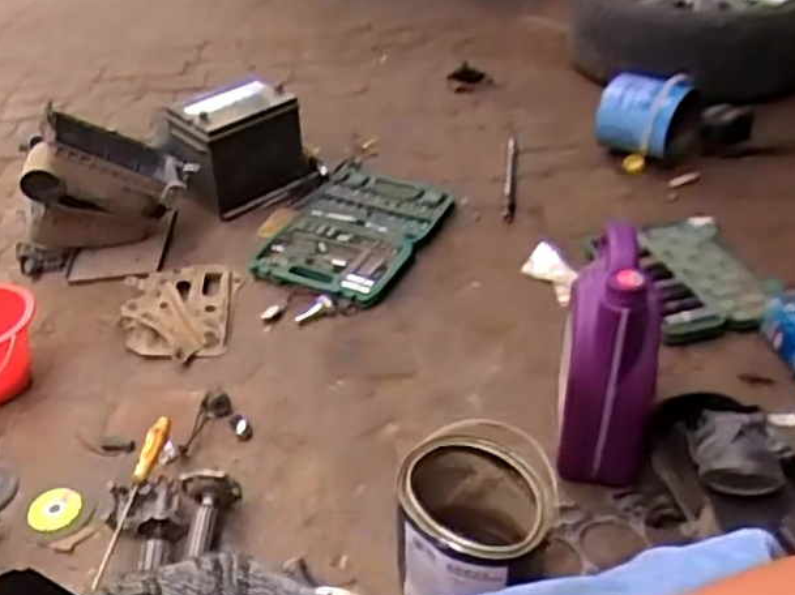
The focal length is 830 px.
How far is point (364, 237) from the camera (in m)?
1.511
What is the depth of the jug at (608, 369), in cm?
101.6
